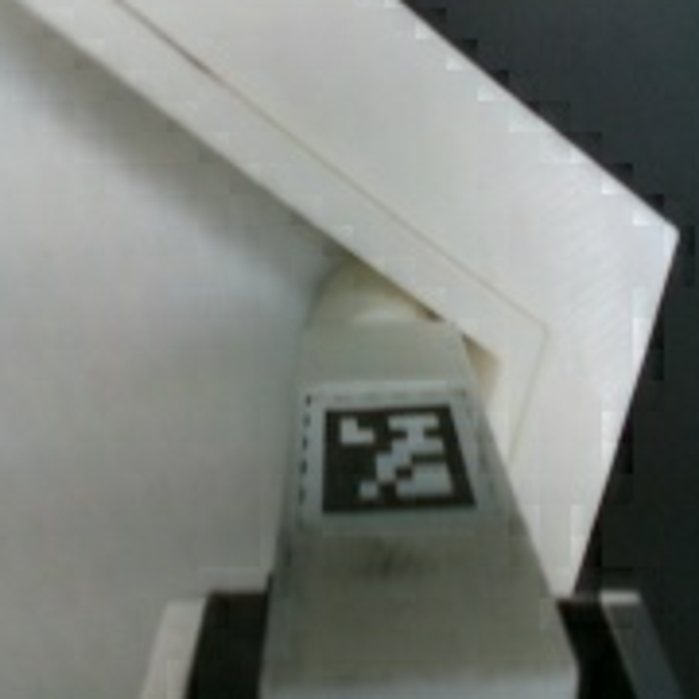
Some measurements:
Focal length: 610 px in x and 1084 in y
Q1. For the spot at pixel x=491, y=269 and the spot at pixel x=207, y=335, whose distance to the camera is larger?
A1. The spot at pixel x=207, y=335.

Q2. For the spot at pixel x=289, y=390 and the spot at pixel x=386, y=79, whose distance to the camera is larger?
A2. The spot at pixel x=289, y=390.

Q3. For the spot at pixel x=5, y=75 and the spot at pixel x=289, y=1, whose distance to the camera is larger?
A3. The spot at pixel x=5, y=75.

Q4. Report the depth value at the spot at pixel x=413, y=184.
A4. 11.4 cm.

